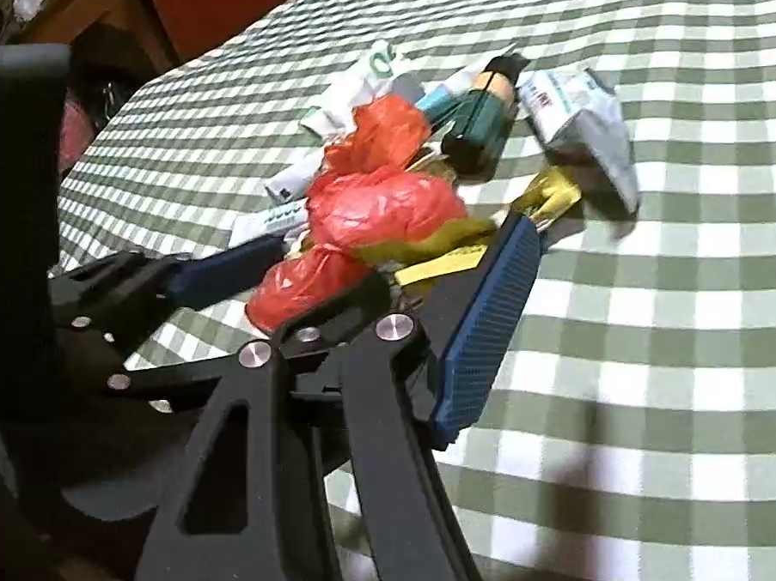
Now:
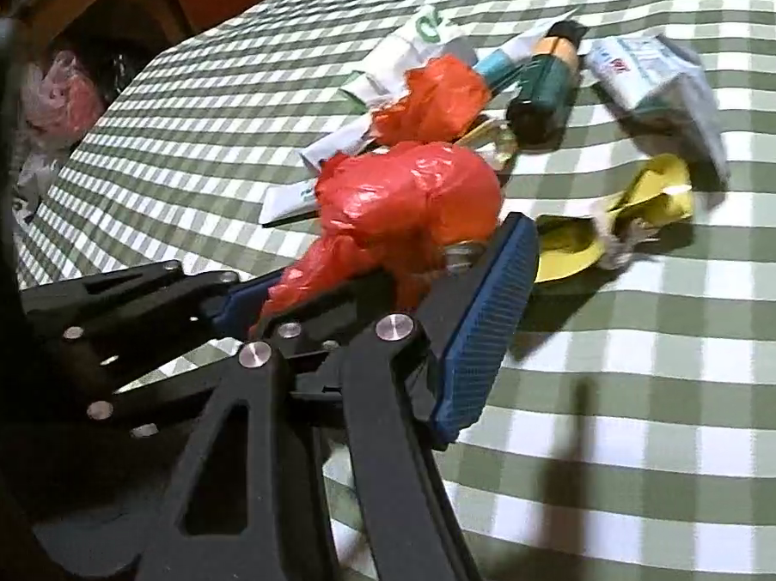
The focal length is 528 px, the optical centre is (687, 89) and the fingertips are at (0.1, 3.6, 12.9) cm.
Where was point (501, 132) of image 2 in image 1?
[442, 163]
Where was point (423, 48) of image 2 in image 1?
[376, 83]
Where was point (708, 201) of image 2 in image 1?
[617, 230]
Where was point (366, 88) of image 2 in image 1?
[323, 123]
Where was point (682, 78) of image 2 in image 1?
[582, 115]
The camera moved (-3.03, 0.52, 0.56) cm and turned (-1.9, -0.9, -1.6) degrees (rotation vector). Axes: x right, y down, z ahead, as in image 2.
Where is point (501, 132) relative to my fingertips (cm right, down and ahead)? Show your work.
Match in image 1: (442, 163)
Lens distortion: too large to triangulate
Depth by eye ≈ 21.5 cm
Right of the camera ≈ -8.0 cm
Down from the camera ≈ 1.9 cm
Offset = (right, down, depth) - fingertips = (-8.0, 1.9, 21.5) - (0.1, 3.6, 12.9) = (-8.1, -1.7, 8.6) cm
Is that point where the fingertips would close? no
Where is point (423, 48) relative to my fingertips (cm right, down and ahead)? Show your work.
Match in image 1: (376, 83)
Lens distortion: too large to triangulate
Depth by eye ≈ 26.9 cm
Right of the camera ≈ -14.8 cm
Down from the camera ≈ -2.3 cm
Offset = (right, down, depth) - fingertips = (-14.8, -2.3, 26.9) - (0.1, 3.6, 12.9) = (-14.9, -5.9, 14.0) cm
Is that point where the fingertips would close? no
